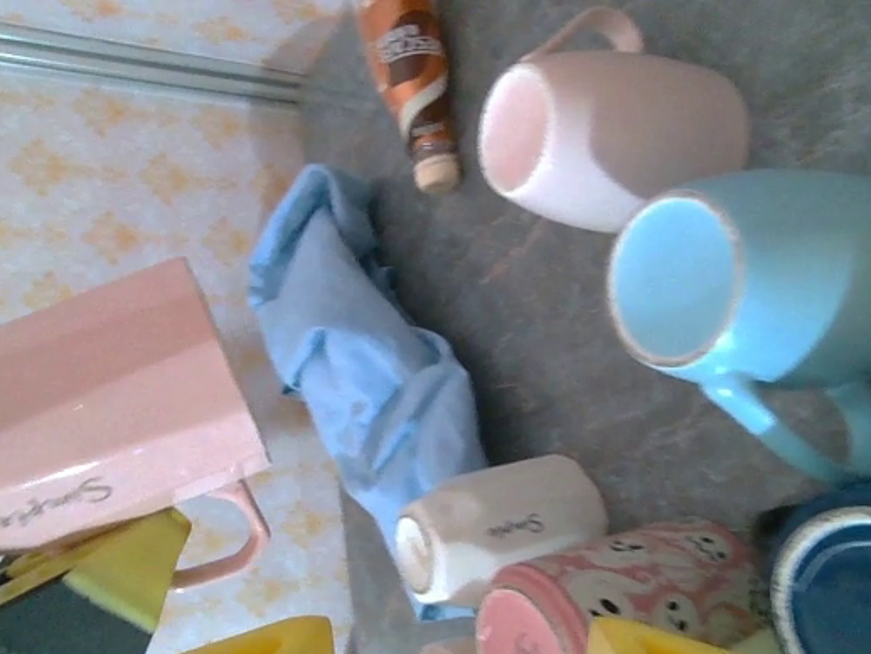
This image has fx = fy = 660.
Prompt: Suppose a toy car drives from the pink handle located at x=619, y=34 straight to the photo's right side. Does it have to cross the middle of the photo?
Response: no

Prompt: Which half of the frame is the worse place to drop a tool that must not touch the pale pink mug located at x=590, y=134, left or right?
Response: right

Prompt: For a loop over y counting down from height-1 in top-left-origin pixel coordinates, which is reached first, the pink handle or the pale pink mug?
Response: the pale pink mug

